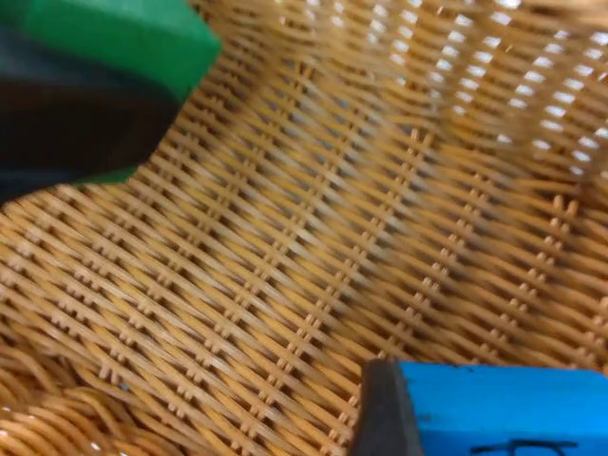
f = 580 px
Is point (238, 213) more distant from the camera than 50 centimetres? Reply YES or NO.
NO

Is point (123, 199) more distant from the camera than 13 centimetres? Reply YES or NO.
YES

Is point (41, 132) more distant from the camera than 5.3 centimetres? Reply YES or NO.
YES

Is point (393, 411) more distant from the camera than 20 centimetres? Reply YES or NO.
NO

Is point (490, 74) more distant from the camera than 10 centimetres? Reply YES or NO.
YES

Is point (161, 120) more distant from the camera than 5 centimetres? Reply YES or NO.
YES

